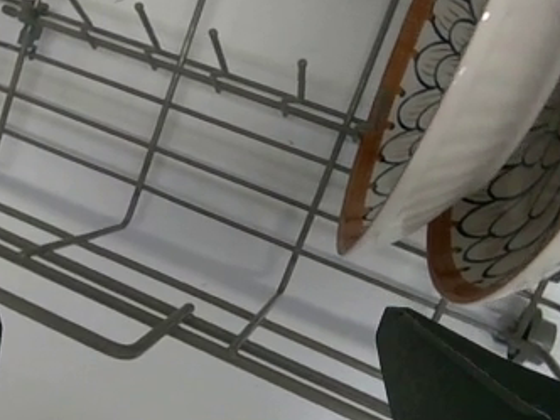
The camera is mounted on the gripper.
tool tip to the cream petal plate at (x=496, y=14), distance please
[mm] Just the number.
122

